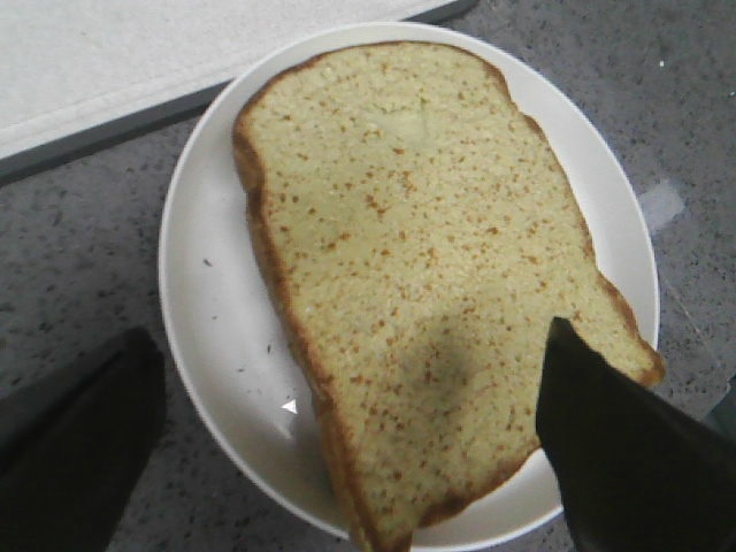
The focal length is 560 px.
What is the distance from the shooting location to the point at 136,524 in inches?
6.45

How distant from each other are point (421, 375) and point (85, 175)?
0.412ft

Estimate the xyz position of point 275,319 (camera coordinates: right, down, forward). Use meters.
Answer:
(-0.031, 0.023, 0.188)

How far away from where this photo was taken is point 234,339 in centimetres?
18.2

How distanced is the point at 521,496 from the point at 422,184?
0.362 feet

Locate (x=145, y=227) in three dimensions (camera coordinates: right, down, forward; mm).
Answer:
(-73, -8, 186)

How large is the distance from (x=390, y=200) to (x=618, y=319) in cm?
8.6

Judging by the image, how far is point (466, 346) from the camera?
0.547 feet

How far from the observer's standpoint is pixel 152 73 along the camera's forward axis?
19.5 centimetres

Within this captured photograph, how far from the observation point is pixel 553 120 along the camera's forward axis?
23.2 cm

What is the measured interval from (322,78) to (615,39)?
7.04 inches

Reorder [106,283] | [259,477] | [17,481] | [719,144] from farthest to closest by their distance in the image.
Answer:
[719,144] > [106,283] > [259,477] > [17,481]

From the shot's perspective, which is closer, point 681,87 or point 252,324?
point 252,324

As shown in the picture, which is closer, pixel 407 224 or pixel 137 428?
pixel 137 428

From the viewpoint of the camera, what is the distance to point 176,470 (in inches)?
6.71

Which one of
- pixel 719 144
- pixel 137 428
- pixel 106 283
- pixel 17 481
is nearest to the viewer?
pixel 17 481

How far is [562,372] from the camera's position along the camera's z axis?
0.098m

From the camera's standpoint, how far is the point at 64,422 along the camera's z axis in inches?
2.84

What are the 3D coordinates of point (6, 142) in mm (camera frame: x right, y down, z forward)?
(-111, -33, 174)

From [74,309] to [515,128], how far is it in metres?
0.154

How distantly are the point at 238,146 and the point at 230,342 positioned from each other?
0.203 feet

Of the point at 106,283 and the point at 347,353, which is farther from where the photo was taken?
the point at 106,283

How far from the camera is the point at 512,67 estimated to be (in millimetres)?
226
